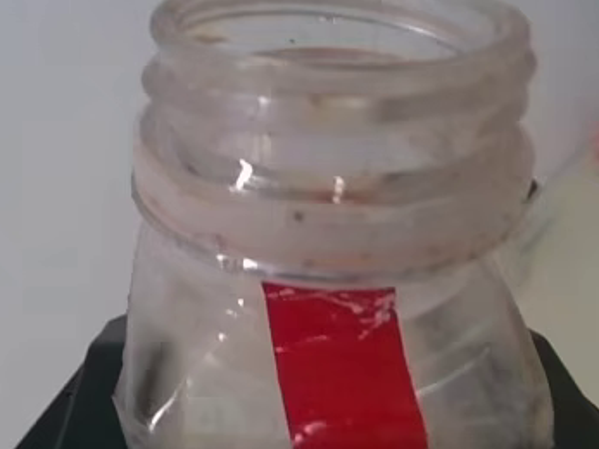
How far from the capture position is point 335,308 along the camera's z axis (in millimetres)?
65

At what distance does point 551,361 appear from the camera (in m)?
0.08

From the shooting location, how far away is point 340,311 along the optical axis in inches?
2.57

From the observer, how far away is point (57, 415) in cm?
6.8

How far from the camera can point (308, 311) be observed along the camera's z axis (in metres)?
0.07
